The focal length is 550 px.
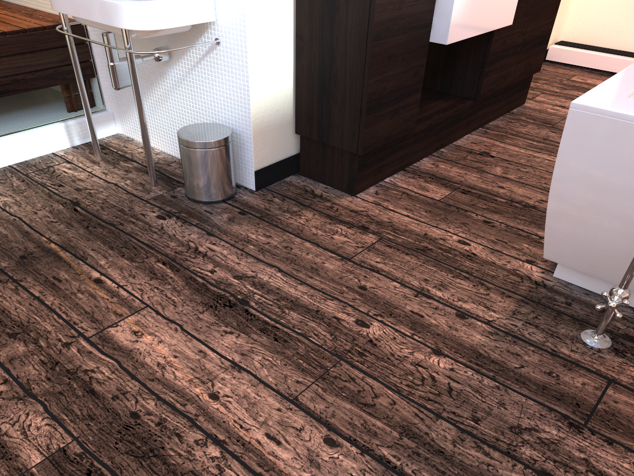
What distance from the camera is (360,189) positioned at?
2.40 meters

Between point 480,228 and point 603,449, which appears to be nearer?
point 603,449

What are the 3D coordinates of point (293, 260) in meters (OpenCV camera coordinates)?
(-0.08, 0.00, 1.96)

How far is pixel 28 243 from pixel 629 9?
4402 millimetres

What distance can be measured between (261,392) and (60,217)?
123 cm

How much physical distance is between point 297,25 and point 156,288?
3.81ft

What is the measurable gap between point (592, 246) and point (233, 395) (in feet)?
3.76

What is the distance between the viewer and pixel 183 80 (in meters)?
2.36

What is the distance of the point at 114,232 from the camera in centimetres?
208

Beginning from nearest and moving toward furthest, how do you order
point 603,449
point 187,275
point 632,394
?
point 603,449 < point 632,394 < point 187,275

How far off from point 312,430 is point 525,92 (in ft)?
9.43

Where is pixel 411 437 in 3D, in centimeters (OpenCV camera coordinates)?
(23, 44, 135)

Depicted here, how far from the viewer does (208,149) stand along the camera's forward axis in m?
2.14

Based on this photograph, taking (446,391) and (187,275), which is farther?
(187,275)

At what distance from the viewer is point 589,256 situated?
170cm

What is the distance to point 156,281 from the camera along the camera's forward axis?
1.83 metres

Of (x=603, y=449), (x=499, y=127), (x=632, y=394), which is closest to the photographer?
(x=603, y=449)

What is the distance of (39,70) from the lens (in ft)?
8.23

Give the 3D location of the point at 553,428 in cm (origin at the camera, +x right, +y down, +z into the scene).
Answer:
(59, 42, 138)

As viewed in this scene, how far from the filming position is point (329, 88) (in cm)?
218

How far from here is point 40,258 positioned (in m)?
1.93

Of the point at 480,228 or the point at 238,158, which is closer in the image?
the point at 480,228

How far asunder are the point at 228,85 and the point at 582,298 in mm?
1528
